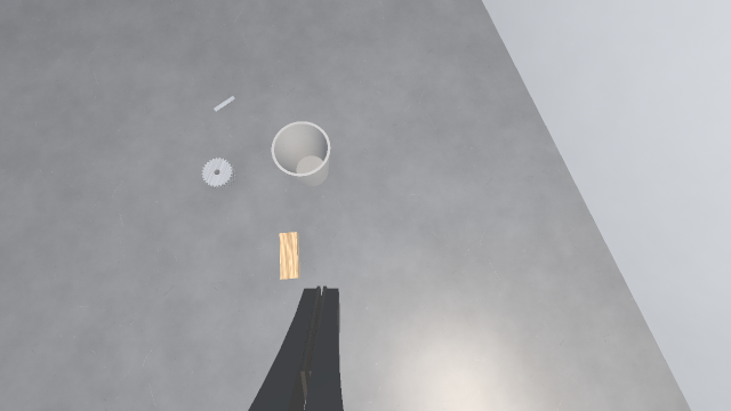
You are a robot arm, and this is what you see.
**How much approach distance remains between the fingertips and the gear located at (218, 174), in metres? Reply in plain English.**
In the gripper's forward direction, the gap from the tips to the gear located at (218, 174) measures 0.301 metres.

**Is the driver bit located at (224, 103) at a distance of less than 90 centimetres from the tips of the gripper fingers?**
yes

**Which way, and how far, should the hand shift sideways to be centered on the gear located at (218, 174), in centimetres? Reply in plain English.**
Relative to the jaws, the side-to-side position of the gear located at (218, 174) is 18.0 centimetres left.

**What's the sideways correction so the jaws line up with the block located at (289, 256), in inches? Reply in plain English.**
The sideways correction needed to align the end effector with the block located at (289, 256) is 3.0 inches left.

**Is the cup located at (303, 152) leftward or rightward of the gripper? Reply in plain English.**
The side of the gripper that the cup located at (303, 152) is on is the left.

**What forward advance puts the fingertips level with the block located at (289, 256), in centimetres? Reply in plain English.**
The block located at (289, 256) lies ahead of the gripper tips, along the gripper axis, by 22.5 centimetres.

